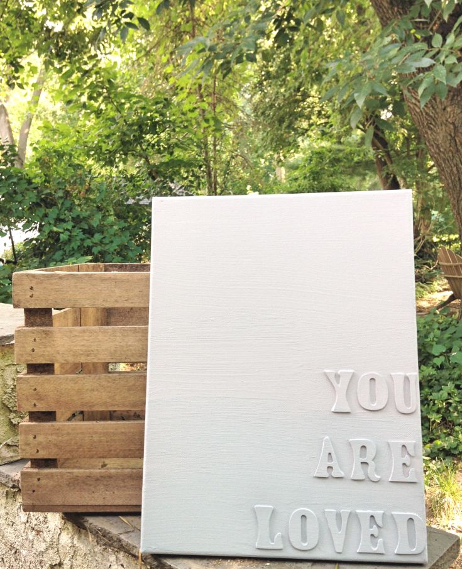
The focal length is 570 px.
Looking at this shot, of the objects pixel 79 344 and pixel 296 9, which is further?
pixel 296 9

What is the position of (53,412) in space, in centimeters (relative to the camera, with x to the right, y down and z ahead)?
(-60, 43, 192)

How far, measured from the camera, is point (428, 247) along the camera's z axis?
898 centimetres

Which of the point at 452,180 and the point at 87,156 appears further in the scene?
the point at 87,156

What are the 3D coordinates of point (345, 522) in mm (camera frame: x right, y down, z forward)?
(315, 654, 1574)

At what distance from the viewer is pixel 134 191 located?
17.5 ft

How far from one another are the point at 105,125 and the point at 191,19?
7.62ft

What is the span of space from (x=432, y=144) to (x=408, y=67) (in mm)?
1242

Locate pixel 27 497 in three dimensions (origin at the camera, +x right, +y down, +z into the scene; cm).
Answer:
(-68, 71, 190)

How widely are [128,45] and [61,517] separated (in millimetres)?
8125

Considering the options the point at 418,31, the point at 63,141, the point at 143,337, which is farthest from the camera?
the point at 63,141

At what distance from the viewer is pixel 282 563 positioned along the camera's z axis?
5.23 ft

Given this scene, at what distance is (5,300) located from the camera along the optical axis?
4172 millimetres

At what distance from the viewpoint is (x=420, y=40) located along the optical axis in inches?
137

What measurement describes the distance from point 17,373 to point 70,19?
4758mm

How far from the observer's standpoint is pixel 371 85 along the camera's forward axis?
2.91 m

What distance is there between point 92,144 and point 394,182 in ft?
16.1

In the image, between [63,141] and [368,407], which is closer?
[368,407]

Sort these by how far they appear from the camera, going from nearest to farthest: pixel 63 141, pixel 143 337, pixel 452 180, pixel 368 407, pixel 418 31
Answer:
1. pixel 368 407
2. pixel 143 337
3. pixel 418 31
4. pixel 452 180
5. pixel 63 141

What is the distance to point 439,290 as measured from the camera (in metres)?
8.44

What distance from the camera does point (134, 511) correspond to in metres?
1.93

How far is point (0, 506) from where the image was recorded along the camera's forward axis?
8.02 ft

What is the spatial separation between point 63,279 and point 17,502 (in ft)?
3.63
